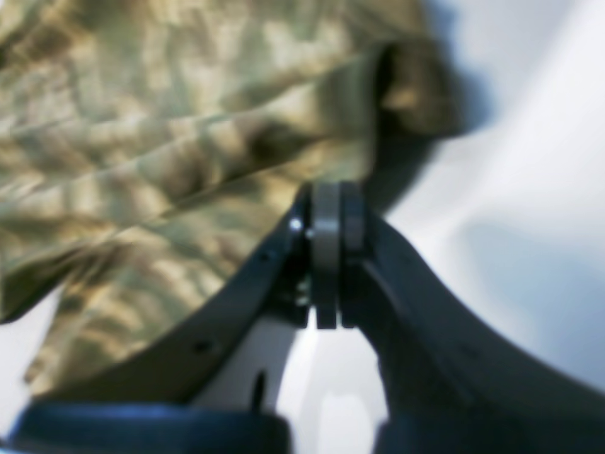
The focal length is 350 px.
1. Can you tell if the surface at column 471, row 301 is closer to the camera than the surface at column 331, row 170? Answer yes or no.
yes
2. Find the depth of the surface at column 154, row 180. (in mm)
~223 millimeters
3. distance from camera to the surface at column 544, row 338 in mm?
~125 millimeters
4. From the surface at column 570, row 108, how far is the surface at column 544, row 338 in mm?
~91 millimeters
